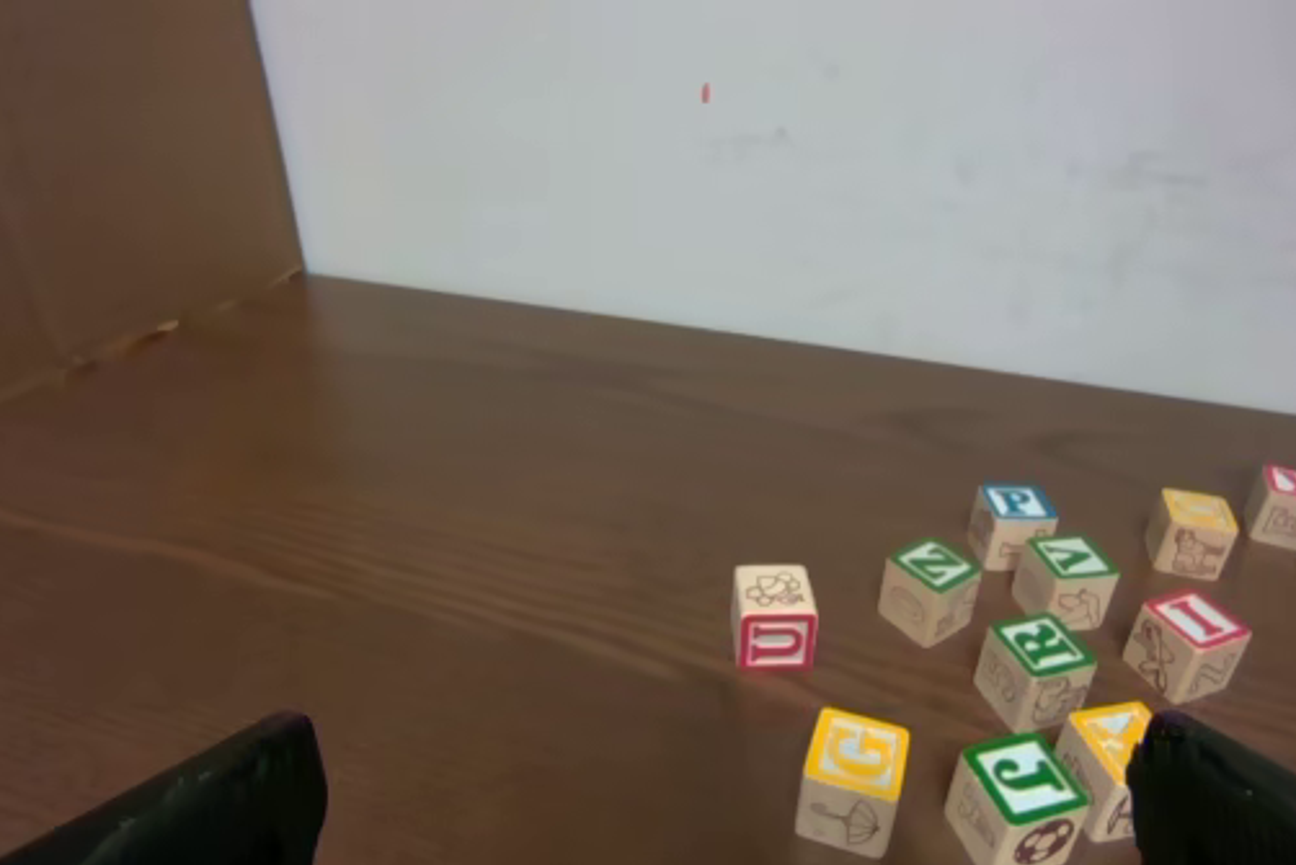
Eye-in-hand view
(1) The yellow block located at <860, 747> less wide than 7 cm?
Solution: yes
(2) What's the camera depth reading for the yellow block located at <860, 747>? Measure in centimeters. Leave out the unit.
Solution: 26.6
